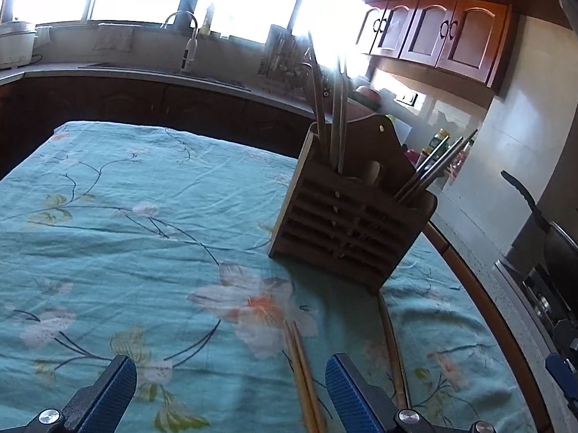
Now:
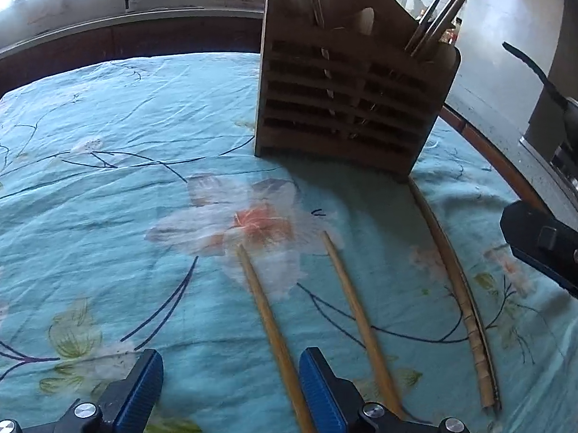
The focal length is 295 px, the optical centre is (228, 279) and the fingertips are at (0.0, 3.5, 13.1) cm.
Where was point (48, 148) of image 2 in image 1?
[112, 199]
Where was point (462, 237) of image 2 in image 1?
[411, 341]
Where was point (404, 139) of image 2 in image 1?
[380, 263]
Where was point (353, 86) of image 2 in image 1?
[350, 220]
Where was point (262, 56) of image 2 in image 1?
[294, 185]
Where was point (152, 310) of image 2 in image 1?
[186, 346]
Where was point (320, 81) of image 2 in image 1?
[328, 213]
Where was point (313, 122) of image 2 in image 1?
[316, 241]
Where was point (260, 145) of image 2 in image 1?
[274, 250]
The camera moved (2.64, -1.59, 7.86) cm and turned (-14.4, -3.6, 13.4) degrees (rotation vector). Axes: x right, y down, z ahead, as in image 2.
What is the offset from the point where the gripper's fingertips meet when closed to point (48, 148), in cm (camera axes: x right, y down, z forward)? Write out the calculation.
Same point in image 1: (112, 199)
Lens distortion: too large to triangulate
Depth ≈ 22.1 cm
Right of the camera ≈ -17.1 cm
Down from the camera ≈ -12.4 cm
From the fingertips = (right, down, depth) - fingertips = (-17.1, -12.4, 22.1) - (0.0, 3.5, 13.1) = (-17.1, -15.9, 9.0) cm
Would closing now pinch that exact spot? no
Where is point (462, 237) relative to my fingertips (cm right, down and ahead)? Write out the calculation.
Same point in image 1: (411, 341)
Lens distortion: too large to triangulate
Depth ≈ 18.9 cm
Right of the camera ≈ 19.9 cm
Down from the camera ≈ -3.6 cm
From the fingertips = (right, down, depth) - fingertips = (19.9, -3.6, 18.9) - (0.0, 3.5, 13.1) = (19.9, -7.1, 5.8) cm
Would closing now pinch that exact spot? no
